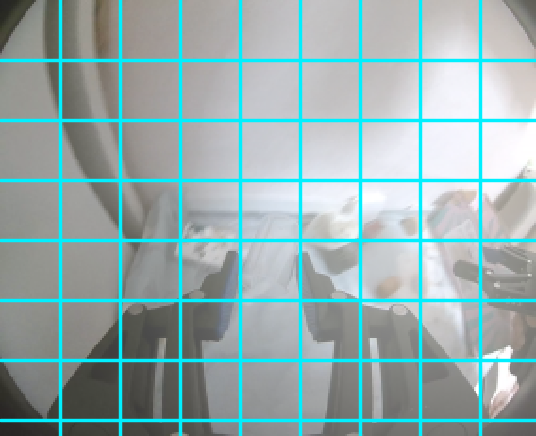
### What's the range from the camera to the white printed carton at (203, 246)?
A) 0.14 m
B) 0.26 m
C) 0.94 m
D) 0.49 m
B)

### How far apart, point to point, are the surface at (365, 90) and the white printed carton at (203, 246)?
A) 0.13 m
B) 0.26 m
B)

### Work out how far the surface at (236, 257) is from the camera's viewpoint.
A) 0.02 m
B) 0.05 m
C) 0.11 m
C)

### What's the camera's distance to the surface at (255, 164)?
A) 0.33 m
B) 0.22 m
B)

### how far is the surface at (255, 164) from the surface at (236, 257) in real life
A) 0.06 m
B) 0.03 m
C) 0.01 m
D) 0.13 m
D)

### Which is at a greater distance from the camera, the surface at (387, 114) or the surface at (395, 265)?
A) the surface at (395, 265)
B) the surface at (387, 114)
A)

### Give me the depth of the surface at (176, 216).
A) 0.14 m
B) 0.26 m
B)

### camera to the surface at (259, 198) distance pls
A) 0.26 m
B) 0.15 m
A)

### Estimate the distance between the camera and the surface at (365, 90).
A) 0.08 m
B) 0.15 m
B)

